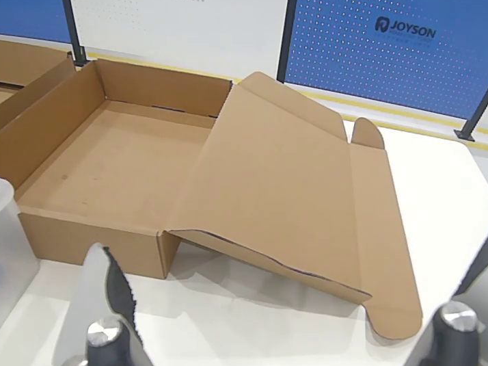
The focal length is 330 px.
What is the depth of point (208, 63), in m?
2.36
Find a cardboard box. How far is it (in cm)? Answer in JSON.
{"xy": [132, 159], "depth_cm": 43.2}
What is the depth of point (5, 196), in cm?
23.7
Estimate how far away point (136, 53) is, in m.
2.34
